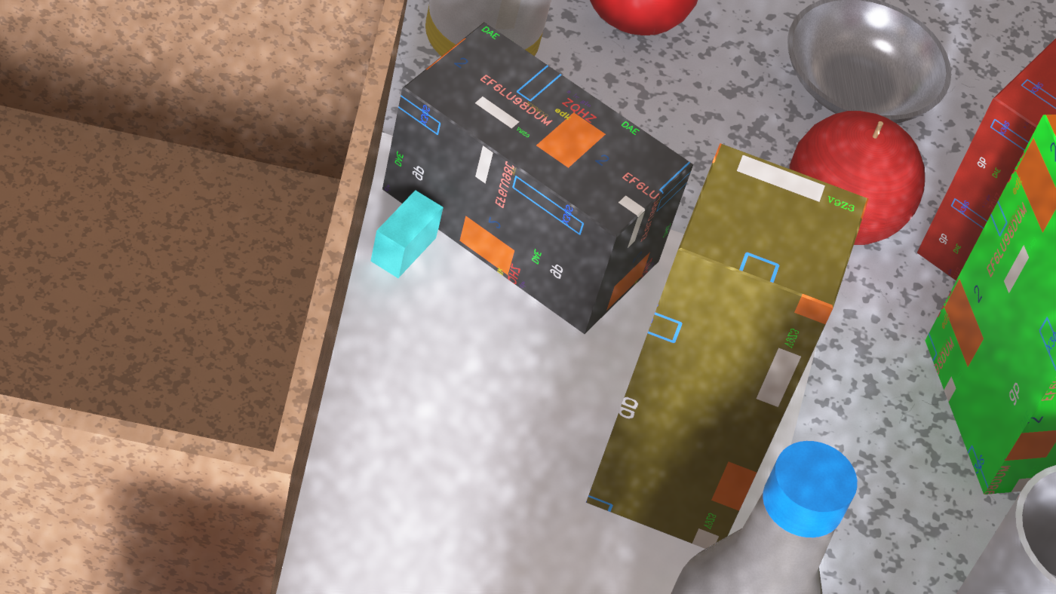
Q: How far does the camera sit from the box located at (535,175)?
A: 1077 millimeters
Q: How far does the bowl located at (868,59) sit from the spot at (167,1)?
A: 415 millimeters
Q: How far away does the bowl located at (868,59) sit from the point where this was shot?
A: 1278 millimeters
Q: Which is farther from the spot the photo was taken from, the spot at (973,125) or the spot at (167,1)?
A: The spot at (973,125)
